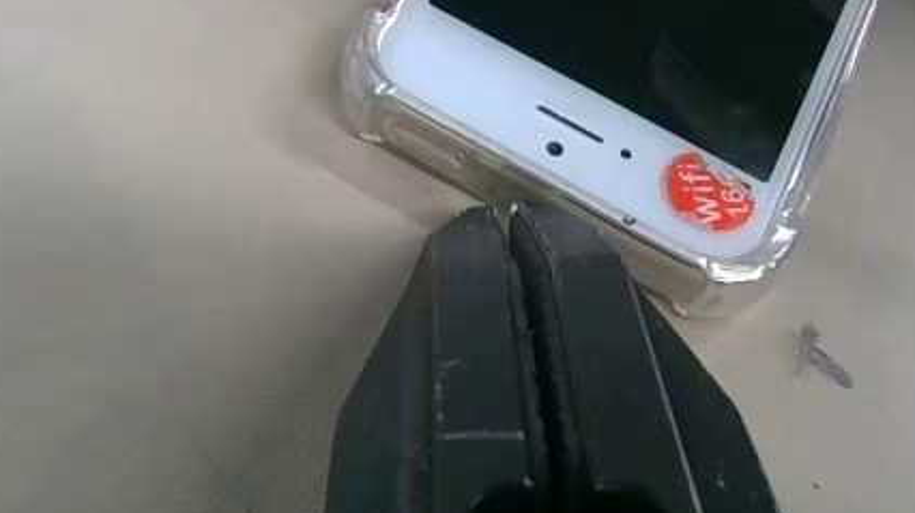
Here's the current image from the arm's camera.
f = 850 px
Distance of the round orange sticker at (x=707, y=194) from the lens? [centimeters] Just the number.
10.6
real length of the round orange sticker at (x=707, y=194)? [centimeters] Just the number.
1.2
